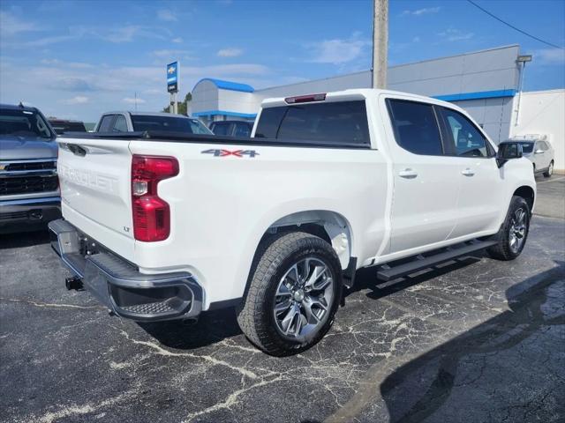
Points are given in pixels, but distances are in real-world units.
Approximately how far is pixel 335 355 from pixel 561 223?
7.83 metres

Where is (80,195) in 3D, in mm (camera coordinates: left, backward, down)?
(1538, -3211, -124)

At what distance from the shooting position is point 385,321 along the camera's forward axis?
3824 millimetres

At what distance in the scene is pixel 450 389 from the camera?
2.77 metres

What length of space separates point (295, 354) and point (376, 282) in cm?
195

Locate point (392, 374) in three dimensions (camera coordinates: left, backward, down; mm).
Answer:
(-771, -2953, 1142)

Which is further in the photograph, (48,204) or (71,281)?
(48,204)

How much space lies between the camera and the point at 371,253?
371 cm

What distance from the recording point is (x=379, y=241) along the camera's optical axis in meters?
3.71

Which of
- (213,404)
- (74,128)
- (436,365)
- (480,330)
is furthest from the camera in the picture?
(74,128)

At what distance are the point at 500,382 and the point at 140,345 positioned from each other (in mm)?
2634

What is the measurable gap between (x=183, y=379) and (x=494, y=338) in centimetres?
253

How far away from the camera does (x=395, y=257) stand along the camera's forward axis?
3990 mm

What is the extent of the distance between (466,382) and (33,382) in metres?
2.90

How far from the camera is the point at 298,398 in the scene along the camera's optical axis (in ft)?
8.71

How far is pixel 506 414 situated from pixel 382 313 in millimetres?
1541

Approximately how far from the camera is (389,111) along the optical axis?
3.85 meters

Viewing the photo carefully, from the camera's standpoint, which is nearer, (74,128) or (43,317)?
(43,317)

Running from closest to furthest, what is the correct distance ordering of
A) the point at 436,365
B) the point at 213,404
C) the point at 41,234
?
the point at 213,404 < the point at 436,365 < the point at 41,234

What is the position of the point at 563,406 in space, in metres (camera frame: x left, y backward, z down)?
(-1.75, -2.62, 1.22)

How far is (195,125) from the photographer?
27.5ft

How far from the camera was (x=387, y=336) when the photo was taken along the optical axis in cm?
353

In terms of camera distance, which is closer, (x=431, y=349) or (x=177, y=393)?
(x=177, y=393)
